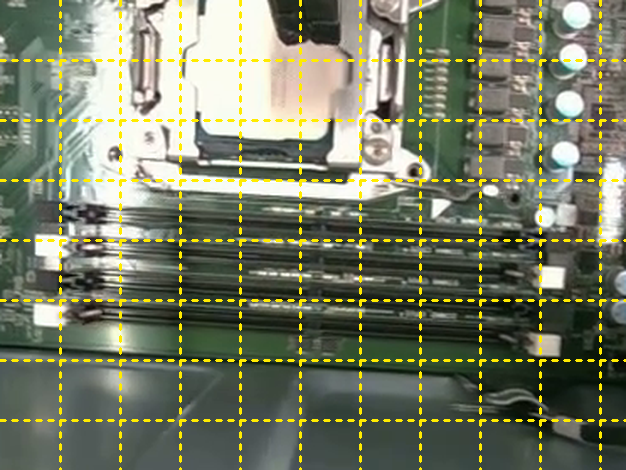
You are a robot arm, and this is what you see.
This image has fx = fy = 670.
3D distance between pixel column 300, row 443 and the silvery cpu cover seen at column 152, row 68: 125mm
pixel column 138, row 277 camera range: 213mm
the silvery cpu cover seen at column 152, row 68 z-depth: 209mm
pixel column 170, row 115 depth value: 208mm
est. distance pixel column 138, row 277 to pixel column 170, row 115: 51mm
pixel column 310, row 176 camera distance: 210mm
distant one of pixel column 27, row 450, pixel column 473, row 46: pixel column 473, row 46
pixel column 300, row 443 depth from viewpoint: 144mm
